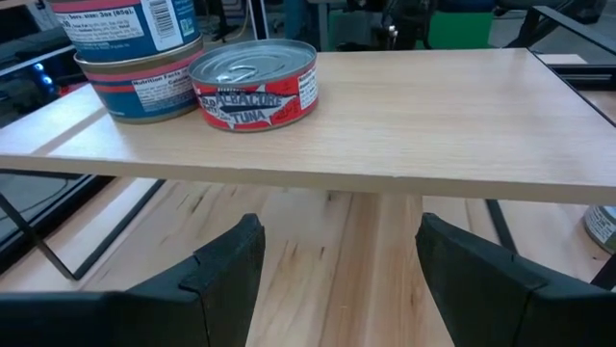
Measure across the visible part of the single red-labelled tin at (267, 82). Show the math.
True size ≈ 6.9 cm
Edges: (196, 95), (315, 75)
Apparent size = √((315 − 196)² + (95 − 75)²) = 121 px
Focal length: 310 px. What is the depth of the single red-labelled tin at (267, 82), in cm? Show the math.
Depth = focal length × true size / apparent size = 310 × 6.9 / 121 = 17.7 cm
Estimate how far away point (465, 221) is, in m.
0.350
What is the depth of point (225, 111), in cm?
17.4
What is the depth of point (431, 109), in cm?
19.5
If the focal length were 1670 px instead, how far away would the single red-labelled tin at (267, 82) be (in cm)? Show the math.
Depth = focal length × true size / apparent size = 1670 × 6.9 / 121 = 95.2 cm
